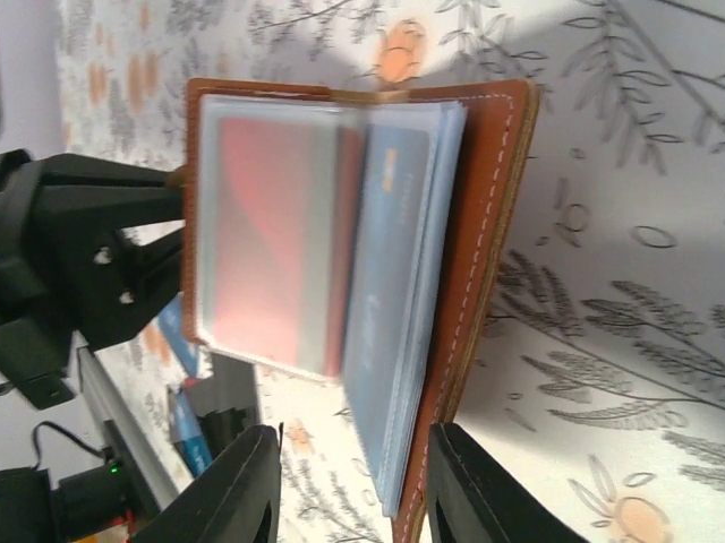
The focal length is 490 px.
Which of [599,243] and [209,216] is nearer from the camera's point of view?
[599,243]

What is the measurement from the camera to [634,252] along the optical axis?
10.1cm

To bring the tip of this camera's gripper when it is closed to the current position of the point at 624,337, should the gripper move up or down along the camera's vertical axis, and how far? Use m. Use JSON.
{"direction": "up", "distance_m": 0.021}

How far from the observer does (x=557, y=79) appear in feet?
0.36

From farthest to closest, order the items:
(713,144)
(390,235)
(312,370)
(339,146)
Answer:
(312,370) → (339,146) → (390,235) → (713,144)

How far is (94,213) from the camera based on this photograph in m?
0.17

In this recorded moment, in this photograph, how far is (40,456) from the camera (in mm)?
717

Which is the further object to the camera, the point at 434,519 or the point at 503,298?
the point at 503,298

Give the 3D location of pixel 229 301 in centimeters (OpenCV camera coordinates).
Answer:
(-5.0, 1.1, 18.1)

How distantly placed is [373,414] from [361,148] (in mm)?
77

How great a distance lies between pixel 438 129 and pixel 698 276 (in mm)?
57

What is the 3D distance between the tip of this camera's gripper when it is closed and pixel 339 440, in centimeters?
10.7

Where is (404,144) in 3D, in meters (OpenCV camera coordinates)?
(0.010, -0.030, 0.116)

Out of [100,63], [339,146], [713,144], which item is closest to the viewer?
[713,144]

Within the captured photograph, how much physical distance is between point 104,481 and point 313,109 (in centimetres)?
48.6

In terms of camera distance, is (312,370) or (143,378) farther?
(143,378)

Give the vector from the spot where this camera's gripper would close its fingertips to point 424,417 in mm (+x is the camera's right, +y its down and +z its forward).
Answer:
(15, -1, 16)

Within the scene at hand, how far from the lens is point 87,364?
668mm

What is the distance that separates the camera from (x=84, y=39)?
1.551ft

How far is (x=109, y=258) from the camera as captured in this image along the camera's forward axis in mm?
184

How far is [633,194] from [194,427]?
1.026 ft

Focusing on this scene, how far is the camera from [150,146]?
34.5cm

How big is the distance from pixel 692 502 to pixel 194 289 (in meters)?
0.16

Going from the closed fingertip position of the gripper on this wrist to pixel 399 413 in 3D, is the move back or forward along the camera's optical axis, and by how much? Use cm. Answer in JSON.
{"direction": "forward", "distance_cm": 2.0}

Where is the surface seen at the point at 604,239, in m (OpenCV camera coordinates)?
(0.052, -0.007, 0.105)

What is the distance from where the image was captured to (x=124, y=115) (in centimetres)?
38.8
